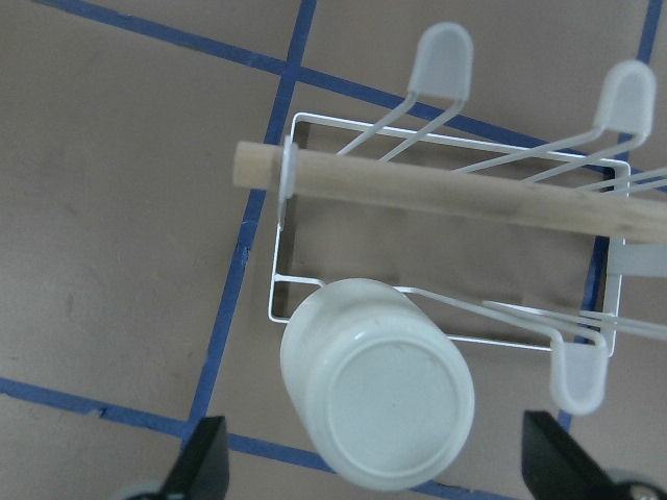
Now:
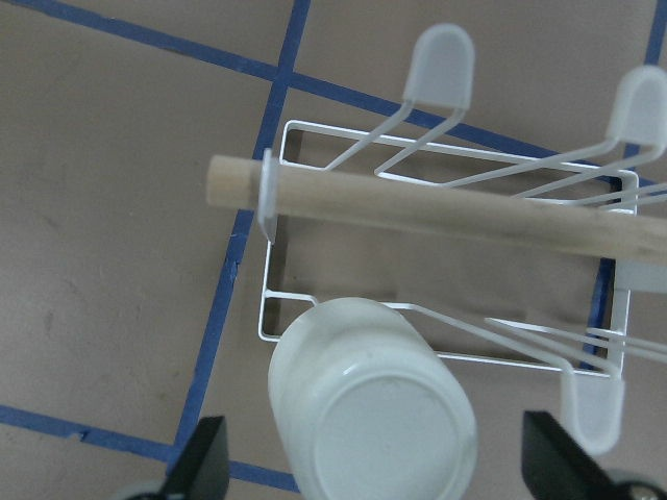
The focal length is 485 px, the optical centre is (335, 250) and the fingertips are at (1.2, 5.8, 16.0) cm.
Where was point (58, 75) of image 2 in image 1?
[77, 69]
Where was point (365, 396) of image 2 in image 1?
[373, 359]
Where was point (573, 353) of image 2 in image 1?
[565, 327]
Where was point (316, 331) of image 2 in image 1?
[326, 306]
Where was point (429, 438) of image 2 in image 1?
[431, 397]
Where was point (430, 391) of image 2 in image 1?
[432, 354]
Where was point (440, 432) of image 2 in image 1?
[441, 392]
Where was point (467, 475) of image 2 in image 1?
[464, 432]
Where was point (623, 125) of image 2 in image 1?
[609, 114]
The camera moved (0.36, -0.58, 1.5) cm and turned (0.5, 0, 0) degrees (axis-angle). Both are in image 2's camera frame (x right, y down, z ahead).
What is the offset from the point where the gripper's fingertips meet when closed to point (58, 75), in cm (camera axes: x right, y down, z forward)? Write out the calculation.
Same point in image 1: (77, 69)
Lens distortion: small
Corrected for the turn = (77, 69) rotated by (-0.5, 0, 0) degrees = (78, 74)
Disparity in x = 78 - 58 = 20 px
Pixels from centre = 78 - 335 = -257 px
Depth = (focal length × move right - pixels from centre × move ahead) / disparity = (485 × 0.36 - (-257) × 1.5) / 20 = (174.6 - (-385.5)) / 20 = 560.1 / 20 = 28.0 cm
Right of the camera = (x - centre x) × depth / focal length = (58 - 335) × 28.0 / 485 = -16.0 cm
Down from the camera = (y - centre y) × depth / focal length = (75 - 250) × 28.0 / 485 = -10.1 cm
From the fingertips = (right, down, depth) - fingertips = (-16.0, -10.1, 28.0) - (1.2, 5.8, 16.0) = (-17.2, -15.9, 12.0) cm
Between the fingers? no
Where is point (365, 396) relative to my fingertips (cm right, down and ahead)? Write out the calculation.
Same point in image 1: (373, 359)
Lens distortion: small
Corrected for the turn = (373, 359) rotated by (-0.5, 0, 0) degrees = (373, 363)
Disparity in y = 363 - 396 = -33 px
Pixels from centre = 363 - 250 = 113 px
Depth = (focal length × move down - pixels from centre × move ahead) / disparity = (485 × (-0.58) - 113 × 1.5) / (-33) = (-281.3 - 169.5) / (-33) = -450.8 / (-33) = 13.7 cm
Right of the camera = (x - centre x) × depth / focal length = (365 - 335) × 13.7 / 485 = 0.8 cm
Down from the camera = (y - centre y) × depth / focal length = (396 - 250) × 13.7 / 485 = 4.1 cm
From the fingertips = (right, down, depth) - fingertips = (0.8, 4.1, 13.7) - (1.2, 5.8, 16.0) = (-0.4, -1.7, -2.3) cm
Between the fingers? no
